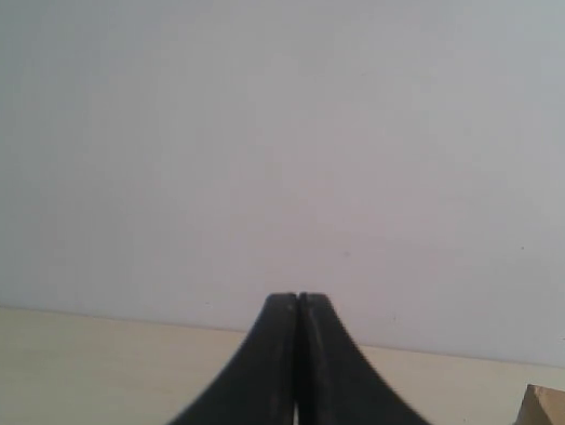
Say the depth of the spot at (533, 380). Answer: Around 71.5 centimeters
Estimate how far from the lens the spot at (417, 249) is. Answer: Around 70.5 centimeters
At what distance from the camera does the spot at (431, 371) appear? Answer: Around 69.8 centimeters
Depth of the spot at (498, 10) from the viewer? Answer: Around 61.3 centimeters
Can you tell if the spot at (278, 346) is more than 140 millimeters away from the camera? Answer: No
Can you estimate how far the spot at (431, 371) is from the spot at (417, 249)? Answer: Around 15.8 centimeters
